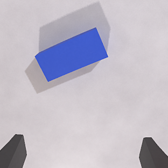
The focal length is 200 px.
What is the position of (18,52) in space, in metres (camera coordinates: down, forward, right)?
(-0.038, 0.227, -0.078)

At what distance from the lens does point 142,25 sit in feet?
0.69

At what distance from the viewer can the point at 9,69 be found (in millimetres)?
234

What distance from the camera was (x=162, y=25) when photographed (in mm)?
210

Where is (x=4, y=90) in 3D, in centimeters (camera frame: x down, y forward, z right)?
(0.7, 24.5, -10.5)

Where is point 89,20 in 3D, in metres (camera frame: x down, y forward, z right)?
(-0.071, 0.211, 0.006)

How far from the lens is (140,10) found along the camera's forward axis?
0.674 feet

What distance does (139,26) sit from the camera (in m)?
0.21

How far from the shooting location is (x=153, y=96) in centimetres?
24.3

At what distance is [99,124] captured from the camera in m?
0.26

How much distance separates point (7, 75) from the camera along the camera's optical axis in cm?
23.7

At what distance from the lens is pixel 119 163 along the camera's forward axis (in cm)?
28.5
